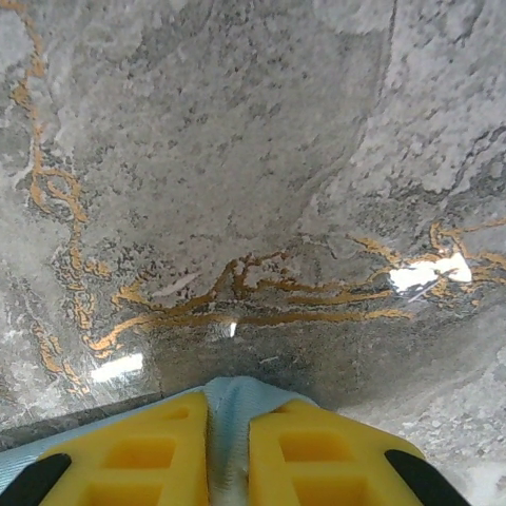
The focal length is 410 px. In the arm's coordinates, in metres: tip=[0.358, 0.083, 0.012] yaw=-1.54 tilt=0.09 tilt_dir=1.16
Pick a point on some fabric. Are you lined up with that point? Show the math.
Fabric: pixel (236, 400)
Going straight down, the gripper lands at: (227, 409)
Error right in the picture ≈ 0.002 m
Error up in the picture ≈ 0.008 m
Picture right, in the arm's axes = (cos(yaw), sin(yaw)) = (cos(-1.54), sin(-1.54)) = (0.031, -1.000)
Picture up, in the arm's axes = (-sin(yaw), cos(yaw)) = (1.000, 0.031)
Move = error right × picture right + error up × picture up = 0.002 × (0.031, -1.000) + 0.008 × (1.000, 0.031) = (0.008, -0.002) m
New position = tip + move = (0.358, 0.083) + (0.008, -0.002) = (0.366, 0.081) m
Length of the move = √(0.008² + (-0.002)²) = 0.008 m
Lined up (within 0.02 m)? 0.008 < 0.02, so yes
